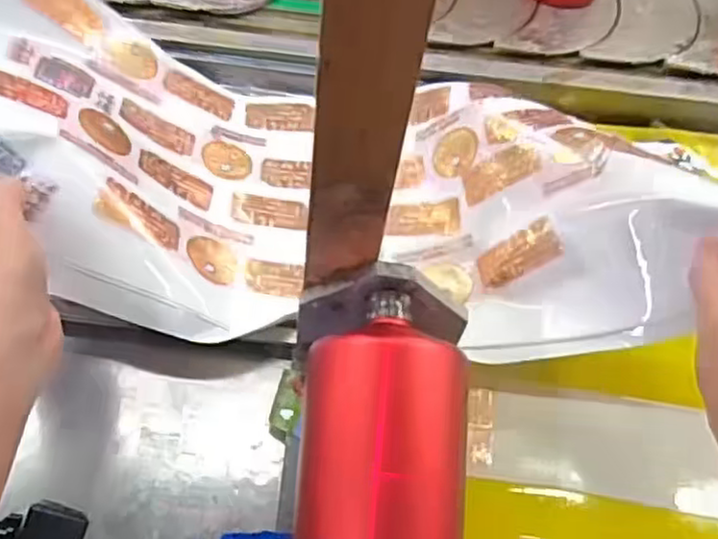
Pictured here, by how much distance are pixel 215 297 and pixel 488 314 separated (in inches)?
7.48

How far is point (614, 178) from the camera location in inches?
18.07

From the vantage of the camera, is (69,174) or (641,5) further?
(641,5)

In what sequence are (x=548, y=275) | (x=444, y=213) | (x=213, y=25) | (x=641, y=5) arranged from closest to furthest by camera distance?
(x=548, y=275) < (x=444, y=213) < (x=213, y=25) < (x=641, y=5)

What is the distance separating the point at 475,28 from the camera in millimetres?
648

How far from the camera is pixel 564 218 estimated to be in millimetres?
469

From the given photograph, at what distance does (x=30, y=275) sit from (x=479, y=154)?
12.81 inches

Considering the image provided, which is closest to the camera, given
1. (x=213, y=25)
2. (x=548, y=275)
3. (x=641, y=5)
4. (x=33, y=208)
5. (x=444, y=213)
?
(x=33, y=208)

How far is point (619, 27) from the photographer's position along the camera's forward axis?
2.220 feet

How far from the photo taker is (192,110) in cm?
55.4

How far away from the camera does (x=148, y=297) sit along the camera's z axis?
1.462 feet

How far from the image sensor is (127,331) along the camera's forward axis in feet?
1.459

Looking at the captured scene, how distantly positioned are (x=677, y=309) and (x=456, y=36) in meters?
0.319

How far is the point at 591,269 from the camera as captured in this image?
0.467 metres

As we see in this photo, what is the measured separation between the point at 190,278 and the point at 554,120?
282 mm

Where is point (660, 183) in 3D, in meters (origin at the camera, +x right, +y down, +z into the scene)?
(0.189, -0.054, 0.447)

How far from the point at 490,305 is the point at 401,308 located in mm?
125

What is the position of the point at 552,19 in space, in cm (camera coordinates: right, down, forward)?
(18.4, -23.9, 67.8)

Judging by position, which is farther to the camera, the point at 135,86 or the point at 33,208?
the point at 135,86

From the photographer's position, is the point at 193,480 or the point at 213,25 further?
the point at 213,25

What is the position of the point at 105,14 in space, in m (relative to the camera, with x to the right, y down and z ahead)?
(-0.198, -0.198, 0.532)

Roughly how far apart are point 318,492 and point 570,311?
230 millimetres

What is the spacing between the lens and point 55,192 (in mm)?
427
